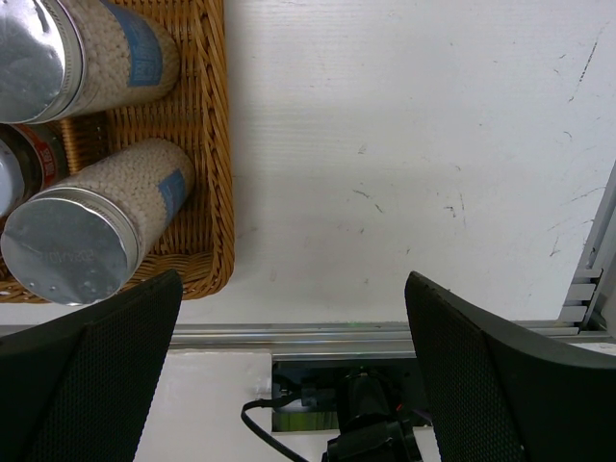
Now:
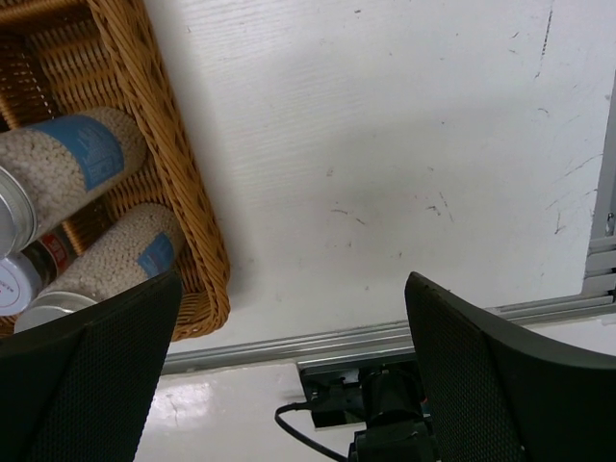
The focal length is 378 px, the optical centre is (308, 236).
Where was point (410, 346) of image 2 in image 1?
[391, 350]
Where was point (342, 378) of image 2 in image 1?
[316, 377]
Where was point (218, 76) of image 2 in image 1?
[278, 19]
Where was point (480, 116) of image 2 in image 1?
[514, 127]
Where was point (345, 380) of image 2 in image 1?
[319, 380]
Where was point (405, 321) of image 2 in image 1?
[390, 324]
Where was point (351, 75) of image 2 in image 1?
[410, 55]
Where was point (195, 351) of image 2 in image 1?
hidden
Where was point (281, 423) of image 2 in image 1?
[247, 421]
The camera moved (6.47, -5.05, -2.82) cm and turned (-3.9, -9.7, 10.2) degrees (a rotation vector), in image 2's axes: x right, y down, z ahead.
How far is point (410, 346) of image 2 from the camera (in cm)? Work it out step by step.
Same point in image 1: (391, 350)
Lens distortion: small
Without the rotation = (391, 350) rotated by (3.9, 9.7, -10.2) degrees = (477, 305)
Parallax in x = 477 - 410 = 67 px
Pixels from centre = 477 - 308 = 169 px
Depth = (focal length · move right - pixels from centre · move ahead) / parallax = (378 · 6.47 - 169 · (-2.82)) / 67 = (2445.66 - (-476.58)) / 67 = 2922.24 / 67 = 43.6 cm
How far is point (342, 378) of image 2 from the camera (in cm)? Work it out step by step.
Same point in image 1: (316, 377)
Lens distortion: small
Without the rotation = (316, 377) rotated by (3.9, 9.7, -10.2) degrees = (402, 342)
Parallax in x = 402 - 342 = 60 px
Pixels from centre = 402 - 308 = 94 px
Depth = (focal length · move right - pixels from centre · move ahead) / parallax = (378 · 6.47 - 94 · (-2.82)) / 60 = (2445.66 - (-265.08)) / 60 = 2710.74 / 60 = 45.2 cm
